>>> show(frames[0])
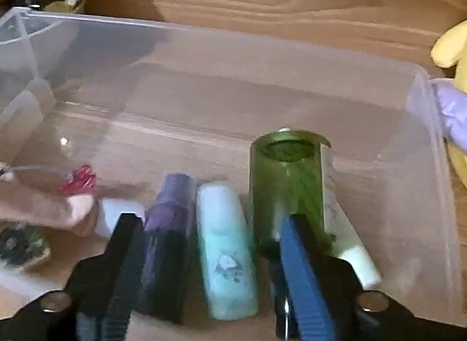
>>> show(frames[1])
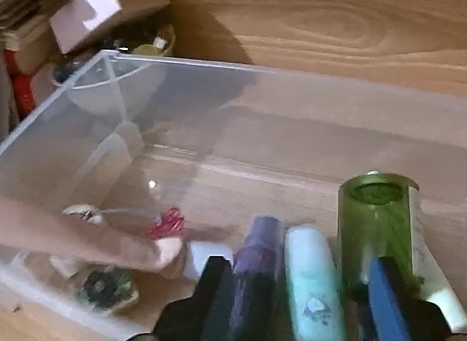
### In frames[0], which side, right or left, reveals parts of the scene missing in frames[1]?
Right

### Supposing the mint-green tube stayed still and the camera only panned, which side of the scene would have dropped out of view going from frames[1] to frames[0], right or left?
Left

